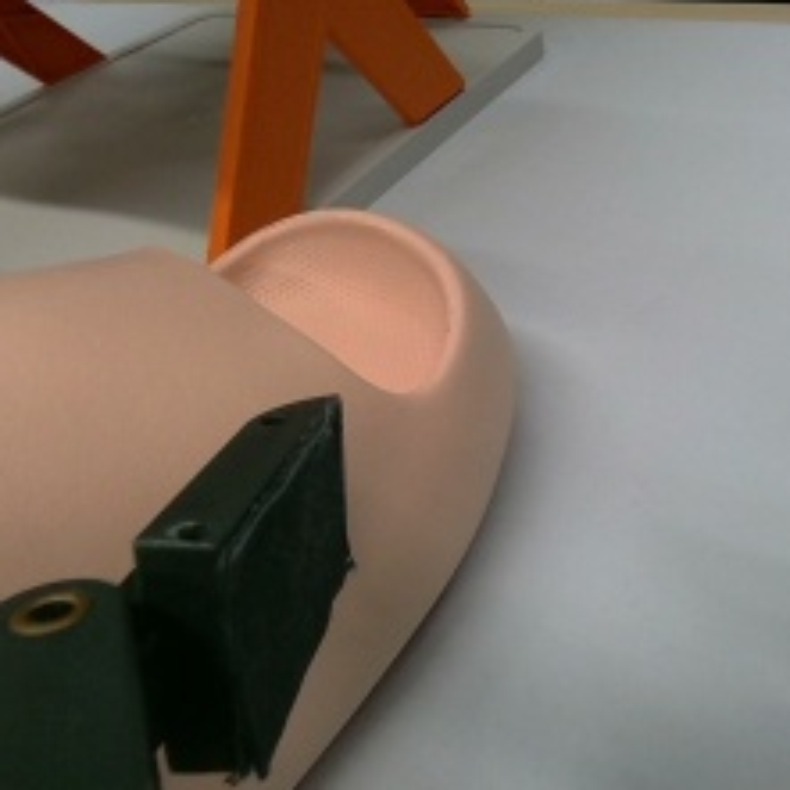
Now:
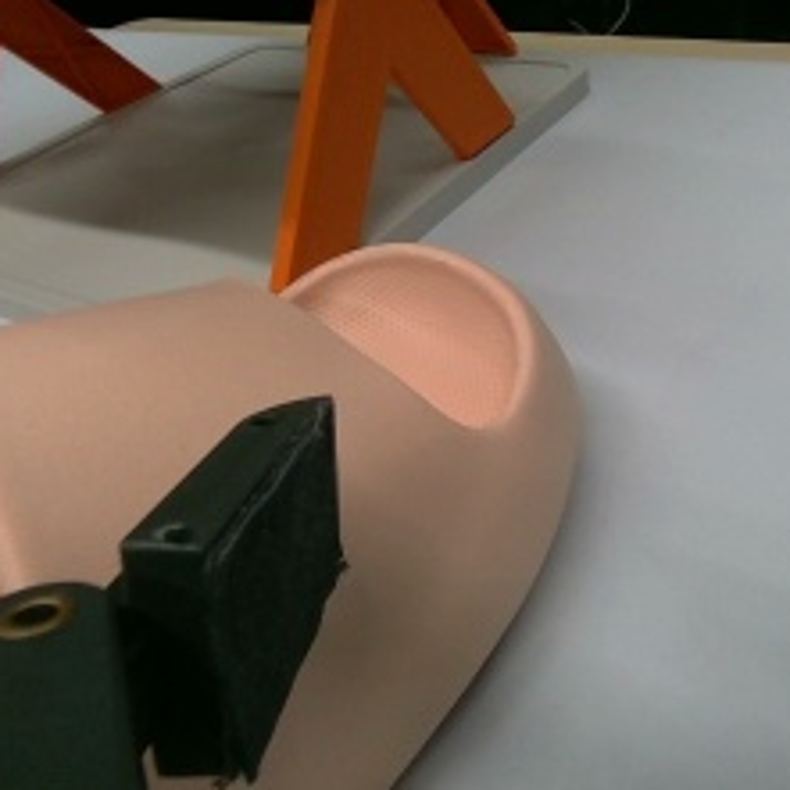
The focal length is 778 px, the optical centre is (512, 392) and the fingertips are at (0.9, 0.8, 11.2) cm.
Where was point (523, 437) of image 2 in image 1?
[451, 404]
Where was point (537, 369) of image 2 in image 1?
[469, 335]
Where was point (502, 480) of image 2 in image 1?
[429, 447]
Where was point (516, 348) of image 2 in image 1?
[447, 314]
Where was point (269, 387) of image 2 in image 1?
[177, 358]
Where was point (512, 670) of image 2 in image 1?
[449, 635]
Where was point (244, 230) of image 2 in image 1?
[186, 202]
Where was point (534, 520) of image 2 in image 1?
[465, 487]
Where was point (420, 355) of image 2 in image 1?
[354, 323]
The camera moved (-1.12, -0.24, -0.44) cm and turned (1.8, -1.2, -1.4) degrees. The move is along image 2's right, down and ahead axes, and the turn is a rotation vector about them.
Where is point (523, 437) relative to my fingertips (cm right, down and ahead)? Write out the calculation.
Match in image 1: (451, 404)
Lens distortion: small
Corrected for the turn = (451, 404) rotated by (-1.8, 1.2, 1.4) degrees = (467, 427)
Disparity in x = 467 − 523 = -56 px
Pixels from centre = 467 − 512 = -45 px
Depth = (focal length × move right − pixels from centre × move ahead) / disparity = (778 × (-1.12) − (-45) × (-0.44)) / (-56) = (-871.36 − 19.8) / (-56) = -891.16 / (-56) = 15.9 cm
Right of the camera = (x − centre x) × depth / focal length = (523 − 512) × 15.9 / 778 = 0.2 cm
Down from the camera = (y − centre y) × depth / focal length = (437 − 392) × 15.9 / 778 = 0.9 cm
From the fingertips = (right, down, depth) − fingertips = (0.2, 0.9, 15.9) − (0.9, 0.8, 11.2) = (-0.7, 0.1, 4.7) cm
Between the fingers? no
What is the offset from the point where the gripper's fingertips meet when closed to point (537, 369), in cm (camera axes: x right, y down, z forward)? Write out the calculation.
Match in image 1: (469, 335)
Lens distortion: small
Corrected for the turn = (469, 335) rotated by (-1.8, 1.2, 1.4) degrees = (486, 359)
Disparity in x = 486 − 537 = -51 px
Pixels from centre = 486 − 512 = -26 px
Depth = (focal length × move right − pixels from centre × move ahead) / disparity = (778 × (-1.12) − (-26) × (-0.44)) / (-51) = (-871.36 − 11.44) / (-51) = -882.8 / (-51) = 17.3 cm
Right of the camera = (x − centre x) × depth / focal length = (537 − 512) × 17.3 / 778 = 0.6 cm
Down from the camera = (y − centre y) × depth / focal length = (369 − 392) × 17.3 / 778 = -0.5 cm
From the fingertips = (right, down, depth) − fingertips = (0.6, -0.5, 17.3) − (0.9, 0.8, 11.2) = (-0.3, -1.3, 6.1) cm
Between the fingers? no
